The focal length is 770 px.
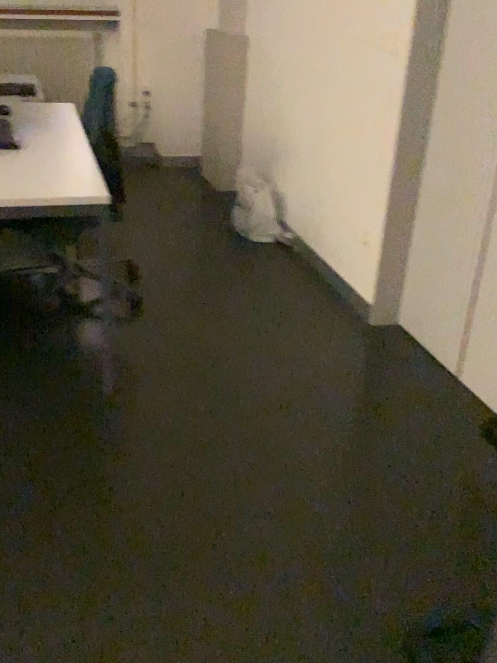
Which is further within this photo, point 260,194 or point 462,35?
point 260,194

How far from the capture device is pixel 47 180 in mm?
2533

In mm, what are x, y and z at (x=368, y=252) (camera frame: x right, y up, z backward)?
(516, 340, -3329)

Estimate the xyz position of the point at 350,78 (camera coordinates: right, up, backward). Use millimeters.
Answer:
(441, 1093, -3328)

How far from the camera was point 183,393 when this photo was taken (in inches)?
107

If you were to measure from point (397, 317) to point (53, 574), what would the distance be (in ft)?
6.23

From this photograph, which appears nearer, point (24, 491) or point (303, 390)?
point (24, 491)

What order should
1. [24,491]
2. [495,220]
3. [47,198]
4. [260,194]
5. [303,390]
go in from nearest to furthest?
1. [24,491]
2. [47,198]
3. [495,220]
4. [303,390]
5. [260,194]

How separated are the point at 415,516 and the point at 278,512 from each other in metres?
0.39

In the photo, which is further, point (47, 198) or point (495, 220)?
point (495, 220)

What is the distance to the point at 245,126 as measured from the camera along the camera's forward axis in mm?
4706

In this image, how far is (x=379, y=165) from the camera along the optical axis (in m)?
3.16

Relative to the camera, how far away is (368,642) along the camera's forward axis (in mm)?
1786

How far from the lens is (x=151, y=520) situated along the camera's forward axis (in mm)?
2113

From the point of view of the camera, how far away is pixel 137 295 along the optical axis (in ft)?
11.3

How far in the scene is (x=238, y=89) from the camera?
15.6ft

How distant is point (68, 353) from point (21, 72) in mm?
2466

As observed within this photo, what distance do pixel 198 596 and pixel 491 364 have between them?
1.37m

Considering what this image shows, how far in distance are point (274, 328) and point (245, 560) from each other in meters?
1.39

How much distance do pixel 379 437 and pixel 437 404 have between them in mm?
332

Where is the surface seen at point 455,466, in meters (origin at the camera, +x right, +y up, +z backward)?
(0.65, -0.42, -2.44)

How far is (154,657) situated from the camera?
171 centimetres

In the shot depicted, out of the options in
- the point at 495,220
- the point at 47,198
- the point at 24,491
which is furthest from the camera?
the point at 495,220
